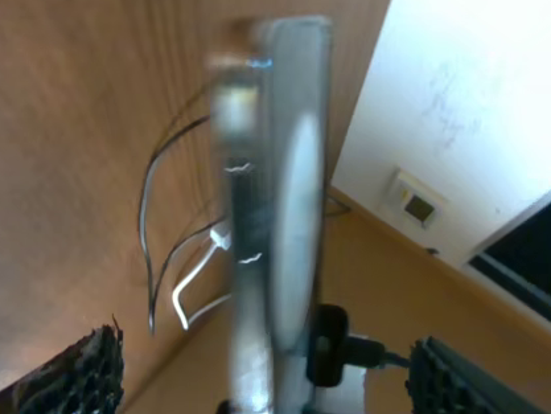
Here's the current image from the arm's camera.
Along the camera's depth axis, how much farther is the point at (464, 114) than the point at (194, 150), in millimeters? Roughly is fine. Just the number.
263
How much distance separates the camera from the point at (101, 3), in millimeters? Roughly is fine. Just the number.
245
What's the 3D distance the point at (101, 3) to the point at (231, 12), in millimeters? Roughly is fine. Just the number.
128
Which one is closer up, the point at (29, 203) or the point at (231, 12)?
point at (29, 203)
